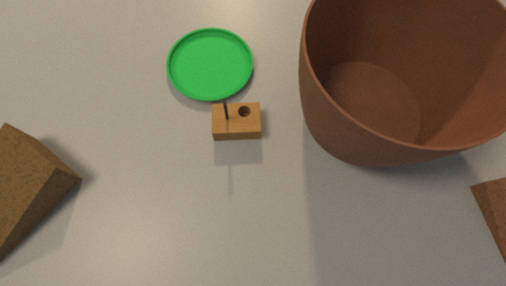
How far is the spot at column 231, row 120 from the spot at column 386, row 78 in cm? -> 26.5
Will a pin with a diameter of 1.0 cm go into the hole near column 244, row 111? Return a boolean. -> True
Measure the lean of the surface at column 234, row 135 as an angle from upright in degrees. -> 1
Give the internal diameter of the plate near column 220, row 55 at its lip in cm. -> 13.3
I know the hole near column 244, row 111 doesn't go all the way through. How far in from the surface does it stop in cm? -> 2.4
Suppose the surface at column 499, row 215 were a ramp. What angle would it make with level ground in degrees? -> 14
